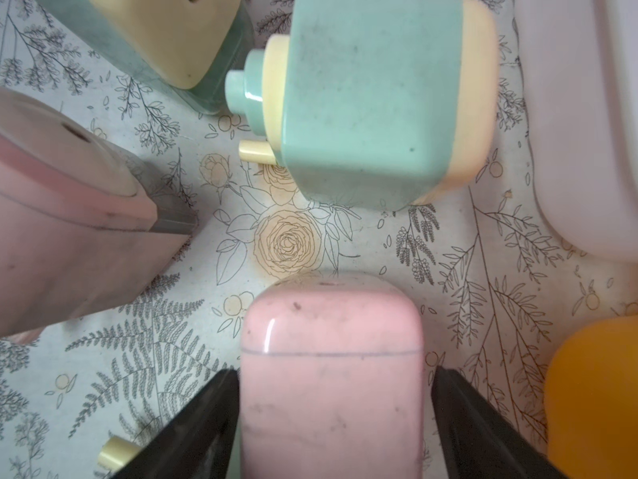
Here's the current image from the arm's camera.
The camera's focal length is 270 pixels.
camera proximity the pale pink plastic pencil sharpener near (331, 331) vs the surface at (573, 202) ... the pale pink plastic pencil sharpener near (331, 331)
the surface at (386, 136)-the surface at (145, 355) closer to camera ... the surface at (386, 136)
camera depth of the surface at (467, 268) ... 15 cm
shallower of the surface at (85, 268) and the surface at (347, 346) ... the surface at (347, 346)
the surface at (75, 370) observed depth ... 16 cm
